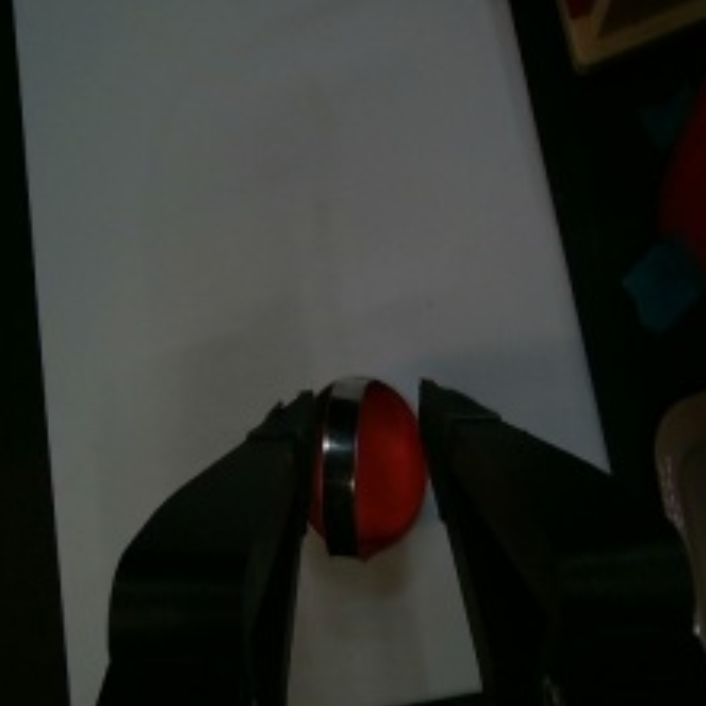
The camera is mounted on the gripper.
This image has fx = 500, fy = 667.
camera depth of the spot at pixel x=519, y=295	21.9 centimetres
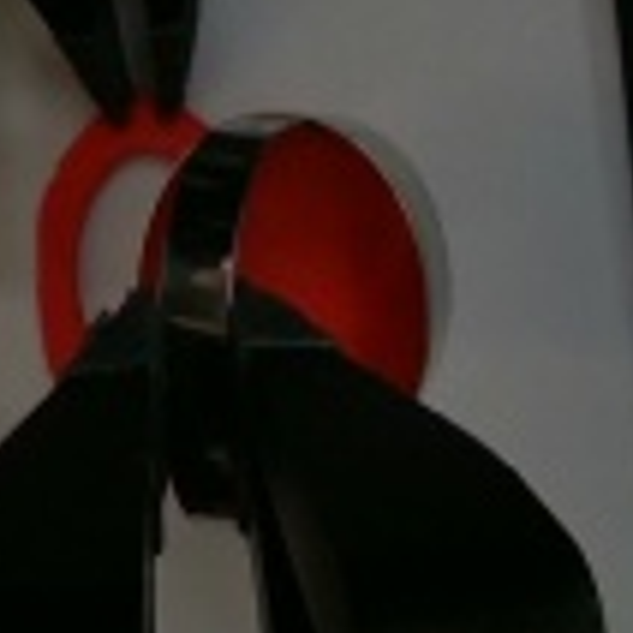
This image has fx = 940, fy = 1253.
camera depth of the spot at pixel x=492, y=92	29.4 centimetres
